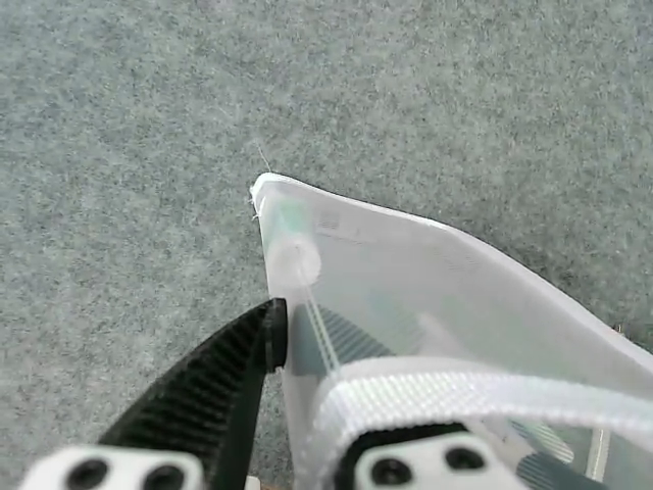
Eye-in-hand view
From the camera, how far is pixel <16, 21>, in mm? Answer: About 263mm.
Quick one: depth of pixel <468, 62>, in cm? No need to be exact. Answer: About 30cm.
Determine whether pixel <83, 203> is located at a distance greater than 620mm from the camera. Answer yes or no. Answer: No.
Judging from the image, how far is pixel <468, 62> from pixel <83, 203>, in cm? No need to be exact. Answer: About 25cm.
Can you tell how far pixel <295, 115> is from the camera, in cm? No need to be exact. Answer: About 28cm.
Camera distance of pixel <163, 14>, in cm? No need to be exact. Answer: About 27cm.
